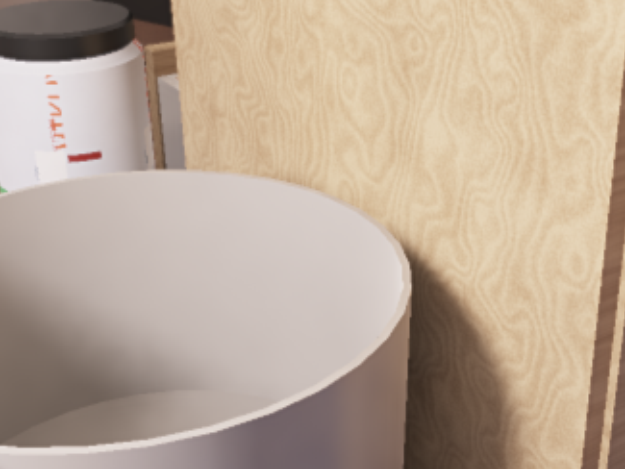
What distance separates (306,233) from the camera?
17.70 inches

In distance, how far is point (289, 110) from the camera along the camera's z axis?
45.8cm

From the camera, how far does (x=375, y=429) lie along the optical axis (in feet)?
1.123

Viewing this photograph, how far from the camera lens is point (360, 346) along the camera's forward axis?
0.441 meters

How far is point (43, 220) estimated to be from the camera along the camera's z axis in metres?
0.457

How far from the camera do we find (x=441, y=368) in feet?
1.315

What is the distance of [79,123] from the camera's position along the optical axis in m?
0.566
